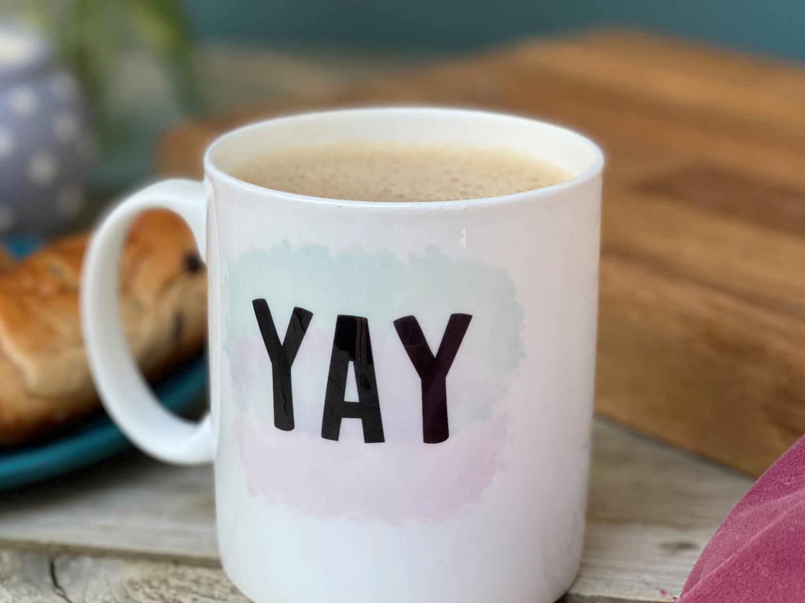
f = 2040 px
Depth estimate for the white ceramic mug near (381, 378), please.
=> 0.407 m
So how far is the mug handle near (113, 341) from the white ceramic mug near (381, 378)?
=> 0.092 m
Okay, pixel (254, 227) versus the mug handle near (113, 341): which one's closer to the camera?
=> Pixel (254, 227)
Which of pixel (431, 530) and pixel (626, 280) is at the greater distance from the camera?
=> Pixel (626, 280)
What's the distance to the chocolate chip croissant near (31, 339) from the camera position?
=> 0.483 m
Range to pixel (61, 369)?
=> 0.485 m
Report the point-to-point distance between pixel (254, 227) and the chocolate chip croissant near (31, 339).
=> 0.092 m
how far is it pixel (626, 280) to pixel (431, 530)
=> 0.125 m
